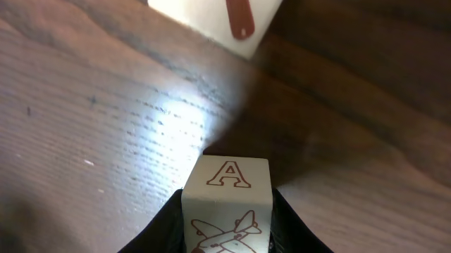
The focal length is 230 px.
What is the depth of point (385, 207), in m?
0.098
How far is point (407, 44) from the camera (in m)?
0.075
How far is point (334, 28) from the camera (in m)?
0.077
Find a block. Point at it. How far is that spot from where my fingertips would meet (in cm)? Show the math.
Where the fingertips would meet: at (222, 209), depth ≈ 9.5 cm
Block: at (227, 193), depth ≈ 7.8 cm
Ahead = object depth − fingertip depth = 7.8 − 9.5 = -1.7 cm
Right of the fingertips ≈ 0.2 cm
Down from the fingertips ≈ -1.2 cm
Distance = √(ahead² + right² + down²) = √((-1.7)² + 0.2² + (-1.2)²) = 2.1 cm
